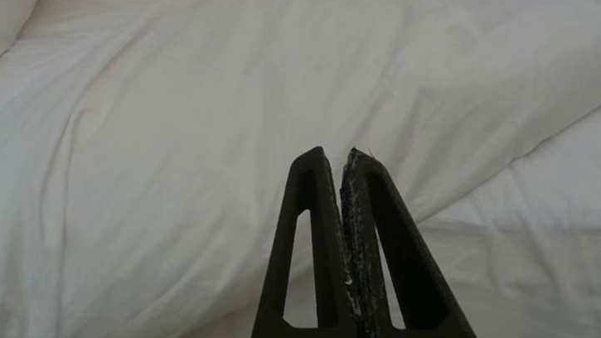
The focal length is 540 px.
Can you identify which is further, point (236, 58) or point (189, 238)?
point (236, 58)

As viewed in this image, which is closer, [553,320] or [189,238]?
[189,238]

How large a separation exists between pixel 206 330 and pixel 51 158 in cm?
19.3

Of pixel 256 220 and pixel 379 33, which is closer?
pixel 256 220

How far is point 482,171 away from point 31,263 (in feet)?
1.063

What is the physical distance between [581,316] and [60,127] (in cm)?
42.7

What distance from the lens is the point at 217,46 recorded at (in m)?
0.446

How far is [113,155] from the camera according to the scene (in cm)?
36.4

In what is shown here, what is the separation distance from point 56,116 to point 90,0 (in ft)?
1.242

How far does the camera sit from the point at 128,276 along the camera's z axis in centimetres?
34.3

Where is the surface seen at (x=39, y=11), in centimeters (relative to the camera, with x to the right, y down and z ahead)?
(-32.1, -19.3, 66.2)

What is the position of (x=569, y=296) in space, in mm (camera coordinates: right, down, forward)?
(216, 102, 422)

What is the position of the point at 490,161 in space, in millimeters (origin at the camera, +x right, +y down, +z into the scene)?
(146, -5, 411)

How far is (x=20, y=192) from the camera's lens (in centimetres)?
34.3

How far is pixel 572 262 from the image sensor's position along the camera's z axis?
41.3 centimetres

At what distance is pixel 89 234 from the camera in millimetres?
340

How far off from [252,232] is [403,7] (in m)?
0.255

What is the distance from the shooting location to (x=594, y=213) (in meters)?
0.406

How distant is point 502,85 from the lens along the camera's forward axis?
404 mm

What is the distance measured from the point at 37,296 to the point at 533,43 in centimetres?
40.8

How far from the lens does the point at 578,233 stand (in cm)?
40.7
